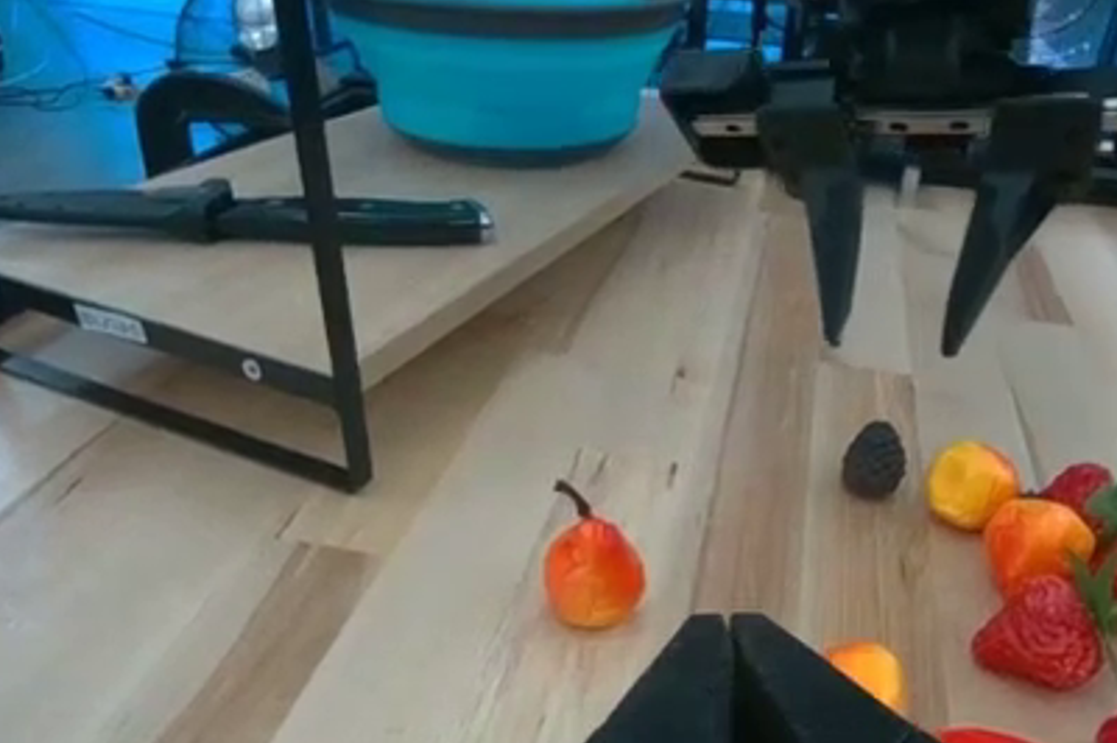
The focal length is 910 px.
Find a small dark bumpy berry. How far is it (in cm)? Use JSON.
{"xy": [878, 462], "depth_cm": 32.9}
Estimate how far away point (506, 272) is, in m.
0.373
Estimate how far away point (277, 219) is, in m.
0.371
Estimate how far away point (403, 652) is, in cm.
26.0
